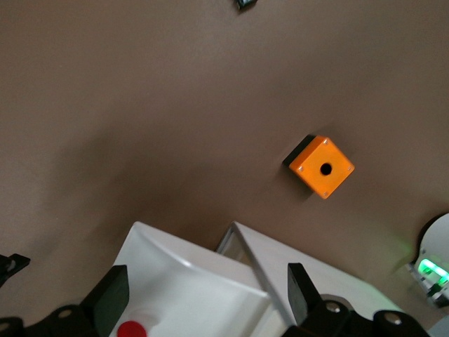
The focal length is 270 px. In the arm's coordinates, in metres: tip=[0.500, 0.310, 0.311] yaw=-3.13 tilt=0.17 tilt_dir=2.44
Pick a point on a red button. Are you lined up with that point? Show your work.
Red button: at (136, 326)
Spot straight below the gripper: (194, 163)
Offset right in the picture ≈ -0.083 m
Offset up in the picture ≈ -0.173 m
Picture right, in the arm's axes = (cos(yaw), sin(yaw)) = (cos(-3.13), sin(-3.13)) = (-1.000, -0.012)
Picture up, in the arm's axes = (-sin(yaw), cos(yaw)) = (0.012, -1.000)
Move = offset right × picture right + offset up × picture up = -0.083 × (-1.000, -0.012) + (-0.173) × (0.012, -1.000) = (0.081, 0.174) m
Target = tip + move = (0.500, 0.310) + (0.081, 0.174) = (0.581, 0.484) m
Distance to move = √(0.081² + 0.174²) = 0.192 m
Lined up (within 0.02 m)? 0.192 ≥ 0.02, so no
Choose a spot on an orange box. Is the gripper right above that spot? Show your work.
Orange box: at (323, 168)
Spot straight below the gripper: (194, 163)
Offset right in the picture ≈ 0.211 m
Offset up in the picture ≈ -0.004 m
Picture right, in the arm's axes = (cos(yaw), sin(yaw)) = (cos(-3.13), sin(-3.13)) = (-1.000, -0.012)
Picture up, in the arm's axes = (-sin(yaw), cos(yaw)) = (0.012, -1.000)
Move = offset right × picture right + offset up × picture up = 0.211 × (-1.000, -0.012) + (-0.004) × (0.012, -1.000) = (-0.211, 0.001) m
Target = tip + move = (0.500, 0.310) + (-0.211, 0.001) = (0.289, 0.311) m
Distance to move = √((-0.211)² + 0.001²) = 0.211 m
Lined up (within 0.02 m)? 0.211 ≥ 0.02, so no
